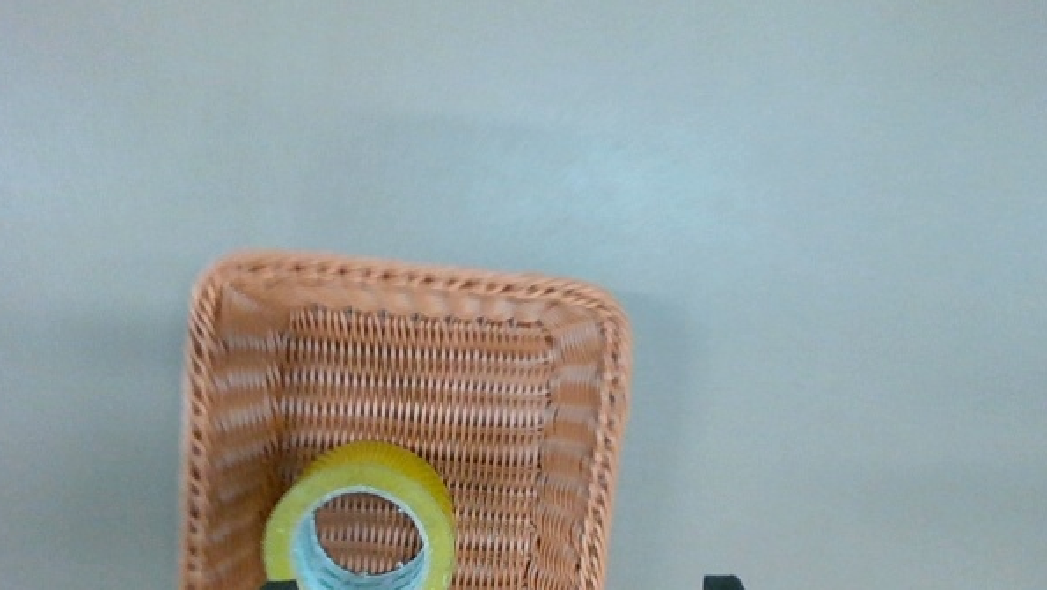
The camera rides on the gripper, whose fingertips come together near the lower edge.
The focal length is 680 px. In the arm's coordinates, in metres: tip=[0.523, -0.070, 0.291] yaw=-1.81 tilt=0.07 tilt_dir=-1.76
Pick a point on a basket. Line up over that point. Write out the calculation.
Basket: pixel (495, 374)
Where the gripper would land: (495, 386)
Error right in the picture ≈ 0.000 m
Error up in the picture ≈ 0.008 m
Picture right, in the arm's axes = (cos(yaw), sin(yaw)) = (cos(-1.81), sin(-1.81)) = (-0.237, -0.972)
Picture up, in the arm's axes = (-sin(yaw), cos(yaw)) = (0.972, -0.237)
Move = error right × picture right + error up × picture up = 0.000 × (-0.237, -0.972) + 0.008 × (0.972, -0.237) = (0.008, -0.002) m
Target = tip + move = (0.523, -0.070) + (0.008, -0.002) = (0.531, -0.072) m
Length of the move = √(0.008² + (-0.002)²) = 0.008 m
Lined up before moving (within 0.02 m)? 0.008 < 0.02, so yes
